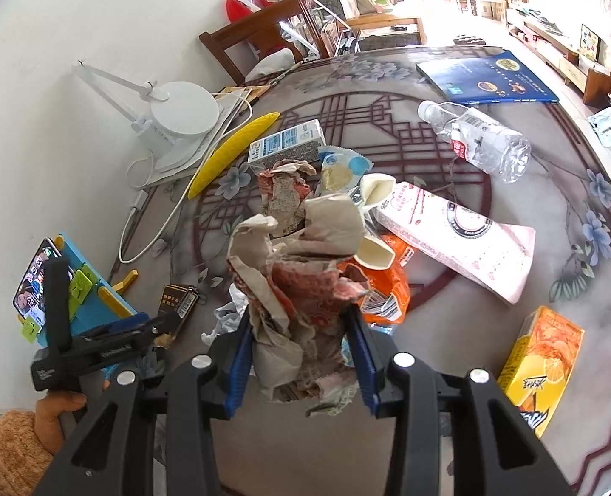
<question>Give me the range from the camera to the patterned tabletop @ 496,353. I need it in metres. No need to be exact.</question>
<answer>0.17</answer>
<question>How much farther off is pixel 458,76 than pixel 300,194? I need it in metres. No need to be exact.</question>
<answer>0.07</answer>
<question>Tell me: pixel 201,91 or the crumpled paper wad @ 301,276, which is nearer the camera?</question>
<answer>crumpled paper wad @ 301,276</answer>
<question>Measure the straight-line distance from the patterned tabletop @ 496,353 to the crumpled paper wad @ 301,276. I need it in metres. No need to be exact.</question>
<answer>0.20</answer>
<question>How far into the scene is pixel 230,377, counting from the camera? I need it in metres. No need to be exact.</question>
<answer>0.07</answer>
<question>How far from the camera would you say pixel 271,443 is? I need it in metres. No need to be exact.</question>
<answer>0.19</answer>
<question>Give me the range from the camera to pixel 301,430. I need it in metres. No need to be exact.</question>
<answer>0.19</answer>
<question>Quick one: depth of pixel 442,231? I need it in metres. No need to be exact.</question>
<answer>0.19</answer>
